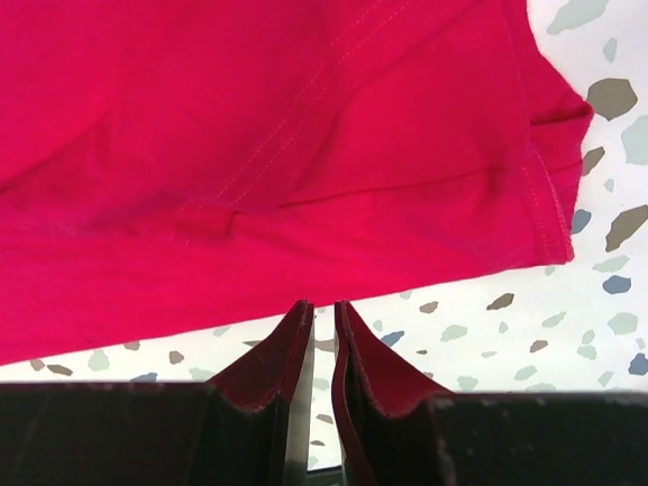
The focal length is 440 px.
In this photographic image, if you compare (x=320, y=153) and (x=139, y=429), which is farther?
(x=320, y=153)

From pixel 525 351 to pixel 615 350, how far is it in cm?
5.5

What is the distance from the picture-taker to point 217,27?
140mm

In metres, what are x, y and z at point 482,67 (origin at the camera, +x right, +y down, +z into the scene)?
(0.057, -0.063, 0.159)

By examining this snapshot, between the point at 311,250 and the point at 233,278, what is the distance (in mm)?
42

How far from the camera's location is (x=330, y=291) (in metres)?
0.223

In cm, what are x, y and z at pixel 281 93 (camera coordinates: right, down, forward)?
(-1.4, -4.9, 14.8)

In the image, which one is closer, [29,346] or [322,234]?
[322,234]

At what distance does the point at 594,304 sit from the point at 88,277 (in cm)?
26.2

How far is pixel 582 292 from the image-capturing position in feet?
0.752

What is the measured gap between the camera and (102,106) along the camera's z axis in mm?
170

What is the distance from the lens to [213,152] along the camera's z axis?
0.152 metres

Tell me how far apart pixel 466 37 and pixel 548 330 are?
0.554ft

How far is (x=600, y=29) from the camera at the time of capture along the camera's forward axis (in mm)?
160

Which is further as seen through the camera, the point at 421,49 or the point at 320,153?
the point at 320,153

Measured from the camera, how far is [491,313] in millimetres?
237

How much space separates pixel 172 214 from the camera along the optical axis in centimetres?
19.1

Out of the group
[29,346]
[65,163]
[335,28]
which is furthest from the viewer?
[29,346]

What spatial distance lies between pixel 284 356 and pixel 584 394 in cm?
7.1

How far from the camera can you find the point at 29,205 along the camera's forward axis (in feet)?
0.567

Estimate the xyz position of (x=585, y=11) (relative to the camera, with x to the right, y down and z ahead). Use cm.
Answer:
(9.3, -8.2, 15.7)

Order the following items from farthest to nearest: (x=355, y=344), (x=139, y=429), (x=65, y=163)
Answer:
1. (x=65, y=163)
2. (x=355, y=344)
3. (x=139, y=429)

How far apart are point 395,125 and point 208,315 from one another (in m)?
0.134
